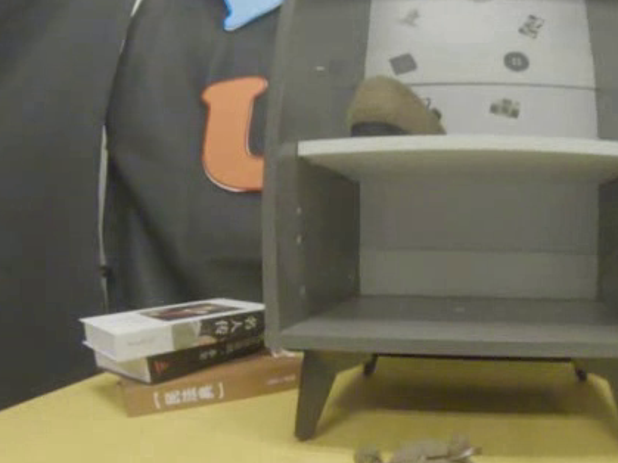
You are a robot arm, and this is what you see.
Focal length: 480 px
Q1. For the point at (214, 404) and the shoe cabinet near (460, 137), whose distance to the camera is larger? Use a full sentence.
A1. Depth comparison of the point at (214, 404) and the shoe cabinet near (460, 137): the farther is the point at (214, 404).

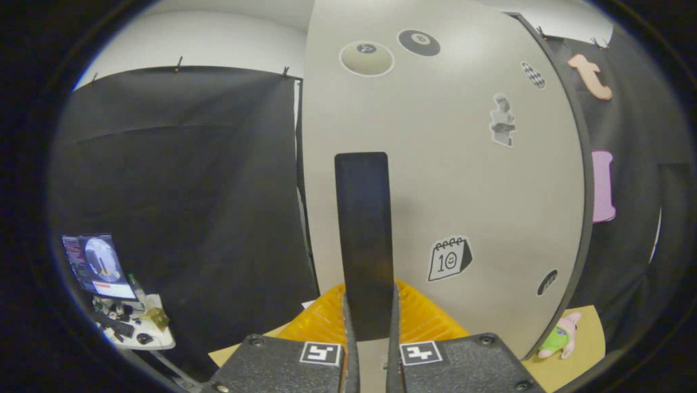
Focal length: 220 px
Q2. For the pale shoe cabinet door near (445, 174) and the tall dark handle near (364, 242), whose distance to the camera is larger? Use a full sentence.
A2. Depth comparison of the pale shoe cabinet door near (445, 174) and the tall dark handle near (364, 242): the farther is the pale shoe cabinet door.

